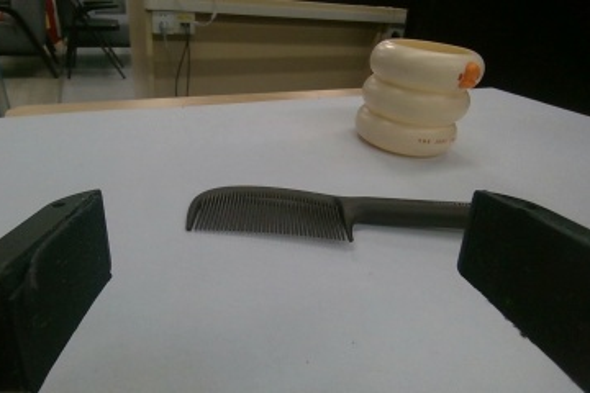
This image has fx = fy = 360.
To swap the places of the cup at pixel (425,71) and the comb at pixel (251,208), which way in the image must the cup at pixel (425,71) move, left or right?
left
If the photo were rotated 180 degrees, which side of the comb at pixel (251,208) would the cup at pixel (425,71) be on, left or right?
left
